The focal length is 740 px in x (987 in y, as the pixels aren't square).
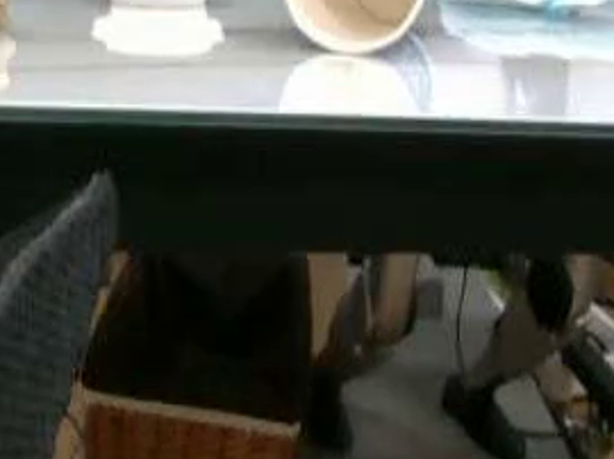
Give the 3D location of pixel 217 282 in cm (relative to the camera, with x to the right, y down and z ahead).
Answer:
(-16.2, 7.1, 137.8)

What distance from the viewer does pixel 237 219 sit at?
28.9cm

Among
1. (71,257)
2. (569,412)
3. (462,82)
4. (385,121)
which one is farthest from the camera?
(569,412)

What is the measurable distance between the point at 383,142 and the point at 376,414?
3.883 feet

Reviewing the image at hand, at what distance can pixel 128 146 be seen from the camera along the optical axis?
27.5 centimetres

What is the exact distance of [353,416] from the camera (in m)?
1.409

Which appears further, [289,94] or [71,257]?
[289,94]

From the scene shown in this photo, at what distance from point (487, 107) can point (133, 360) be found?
99.6 centimetres

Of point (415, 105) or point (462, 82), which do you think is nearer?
point (415, 105)

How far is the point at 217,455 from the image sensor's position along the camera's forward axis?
105.4 cm

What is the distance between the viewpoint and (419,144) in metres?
0.279

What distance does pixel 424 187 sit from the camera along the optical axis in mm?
287

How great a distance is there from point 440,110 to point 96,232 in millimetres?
196

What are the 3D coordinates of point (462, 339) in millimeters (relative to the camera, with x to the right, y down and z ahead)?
(358, 185, 1658)

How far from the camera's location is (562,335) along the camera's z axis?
1.195m

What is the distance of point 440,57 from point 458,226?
10.4 centimetres

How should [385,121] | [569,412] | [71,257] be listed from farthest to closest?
[569,412] > [385,121] > [71,257]

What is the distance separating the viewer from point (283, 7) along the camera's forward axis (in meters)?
0.506

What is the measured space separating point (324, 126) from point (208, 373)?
42.59 inches

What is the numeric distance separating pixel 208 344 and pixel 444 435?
464 mm

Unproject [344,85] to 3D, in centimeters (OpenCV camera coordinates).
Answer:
(1.7, -4.7, 31.4)

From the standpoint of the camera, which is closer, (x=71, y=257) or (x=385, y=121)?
(x=71, y=257)

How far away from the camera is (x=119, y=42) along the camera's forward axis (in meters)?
0.377
